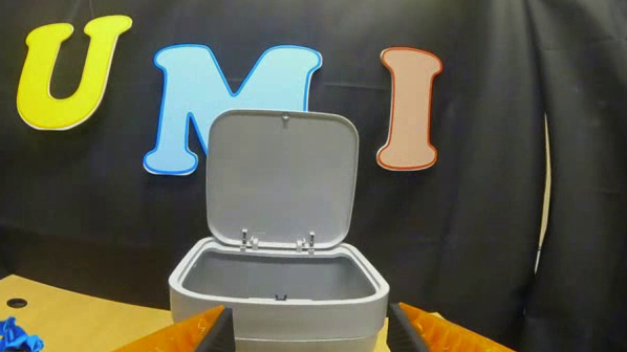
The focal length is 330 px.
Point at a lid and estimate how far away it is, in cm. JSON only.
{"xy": [282, 174], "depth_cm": 42.7}
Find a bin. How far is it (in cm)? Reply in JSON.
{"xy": [282, 348], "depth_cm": 25.8}
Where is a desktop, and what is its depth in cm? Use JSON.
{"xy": [77, 322], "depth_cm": 50.5}
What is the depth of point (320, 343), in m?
0.261
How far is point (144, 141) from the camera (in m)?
0.609
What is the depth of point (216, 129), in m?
0.398
